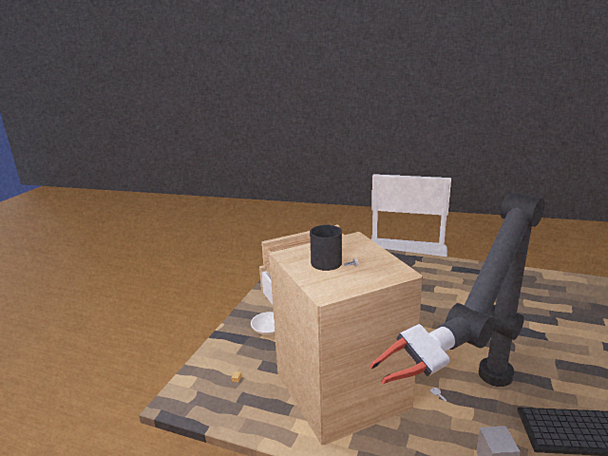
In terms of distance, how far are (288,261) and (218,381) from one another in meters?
0.450

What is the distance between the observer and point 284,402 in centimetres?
128.2

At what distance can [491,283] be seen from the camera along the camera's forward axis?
3.334ft

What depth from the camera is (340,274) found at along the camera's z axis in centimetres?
111.2

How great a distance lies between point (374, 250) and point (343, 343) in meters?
0.272

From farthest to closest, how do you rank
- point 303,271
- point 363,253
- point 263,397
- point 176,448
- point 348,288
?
point 176,448 → point 263,397 → point 363,253 → point 303,271 → point 348,288

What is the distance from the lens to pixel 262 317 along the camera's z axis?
1612 mm

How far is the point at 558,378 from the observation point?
1.327 m

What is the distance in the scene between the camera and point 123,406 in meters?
2.288

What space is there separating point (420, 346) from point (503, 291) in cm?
42.2

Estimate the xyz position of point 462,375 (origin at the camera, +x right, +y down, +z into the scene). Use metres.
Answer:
(0.446, 0.417, 1.351)

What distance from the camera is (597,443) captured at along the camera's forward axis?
110.7cm

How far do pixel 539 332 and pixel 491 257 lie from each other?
0.626 m

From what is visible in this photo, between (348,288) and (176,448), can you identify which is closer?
(348,288)

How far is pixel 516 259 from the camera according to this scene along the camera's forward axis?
1167mm

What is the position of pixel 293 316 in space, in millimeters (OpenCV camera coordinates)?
(-26, 213, 1151)

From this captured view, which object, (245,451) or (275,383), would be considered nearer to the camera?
(245,451)
